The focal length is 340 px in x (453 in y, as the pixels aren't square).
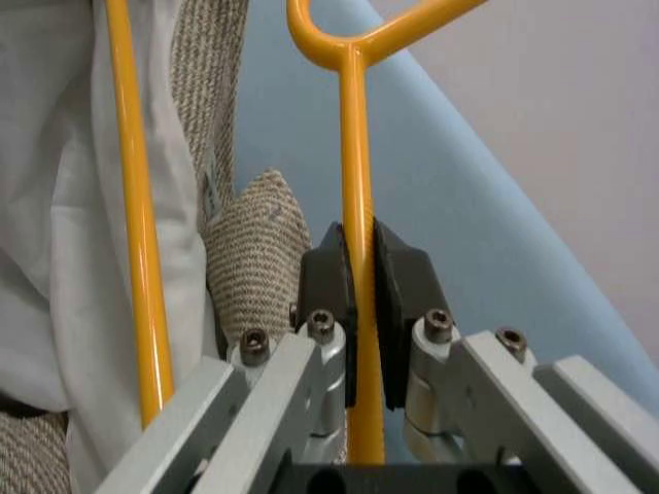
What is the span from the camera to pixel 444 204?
22.00 inches

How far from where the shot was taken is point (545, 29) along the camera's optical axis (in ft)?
1.96

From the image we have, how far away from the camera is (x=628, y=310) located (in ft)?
1.87

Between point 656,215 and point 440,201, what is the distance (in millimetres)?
359

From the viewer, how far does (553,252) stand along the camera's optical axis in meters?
0.53

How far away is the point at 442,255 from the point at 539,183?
0.760 ft

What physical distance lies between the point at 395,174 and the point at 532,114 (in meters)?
0.28

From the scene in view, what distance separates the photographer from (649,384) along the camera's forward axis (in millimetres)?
467

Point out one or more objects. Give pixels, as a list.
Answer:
- orange bar (353,165)

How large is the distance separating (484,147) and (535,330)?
0.24m

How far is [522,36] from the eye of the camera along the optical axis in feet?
2.01

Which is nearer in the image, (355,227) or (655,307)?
(355,227)

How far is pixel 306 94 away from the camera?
641mm

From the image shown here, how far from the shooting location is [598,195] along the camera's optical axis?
57.9cm

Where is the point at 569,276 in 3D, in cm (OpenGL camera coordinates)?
(38.1, -3.4, -51.6)

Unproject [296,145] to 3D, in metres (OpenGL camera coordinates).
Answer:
(-0.057, 0.148, -0.646)

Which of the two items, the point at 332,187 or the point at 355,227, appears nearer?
the point at 355,227

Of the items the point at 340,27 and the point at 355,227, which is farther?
the point at 340,27
